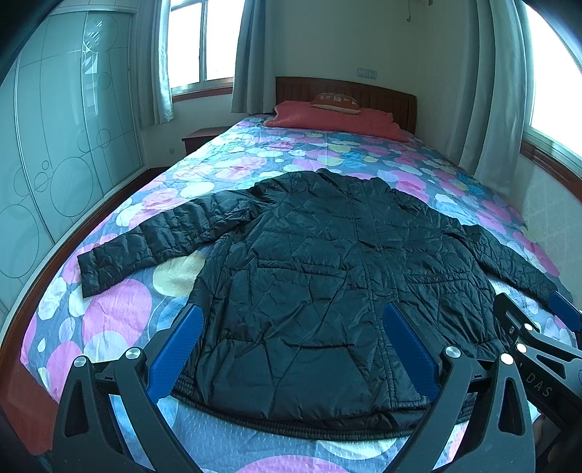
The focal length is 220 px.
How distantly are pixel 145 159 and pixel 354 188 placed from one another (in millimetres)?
2465

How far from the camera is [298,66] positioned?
4.694ft

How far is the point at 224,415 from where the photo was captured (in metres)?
0.170

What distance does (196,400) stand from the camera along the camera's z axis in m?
0.177

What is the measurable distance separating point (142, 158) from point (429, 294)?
2.744m

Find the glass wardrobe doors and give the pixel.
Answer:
(54, 164)

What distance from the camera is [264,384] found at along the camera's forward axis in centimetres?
19.2

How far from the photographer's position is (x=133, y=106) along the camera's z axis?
155.1cm

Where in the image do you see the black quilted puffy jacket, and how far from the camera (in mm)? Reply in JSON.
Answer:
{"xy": [327, 277], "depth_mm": 324}

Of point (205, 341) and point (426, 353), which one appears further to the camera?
point (205, 341)

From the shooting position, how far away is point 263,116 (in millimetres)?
1535

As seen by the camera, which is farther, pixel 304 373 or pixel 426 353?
pixel 304 373

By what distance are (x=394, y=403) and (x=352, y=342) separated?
3.53 inches

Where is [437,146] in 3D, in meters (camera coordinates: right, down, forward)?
(1.016, -0.691, 1.220)

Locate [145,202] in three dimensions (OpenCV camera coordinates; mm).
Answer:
(-410, -115, 513)

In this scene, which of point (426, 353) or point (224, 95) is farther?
point (224, 95)

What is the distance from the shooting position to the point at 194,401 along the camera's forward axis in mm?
178

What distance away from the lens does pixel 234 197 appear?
0.459 meters

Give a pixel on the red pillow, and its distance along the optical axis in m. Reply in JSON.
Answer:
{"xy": [335, 116], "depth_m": 1.305}

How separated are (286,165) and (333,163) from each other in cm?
17.5
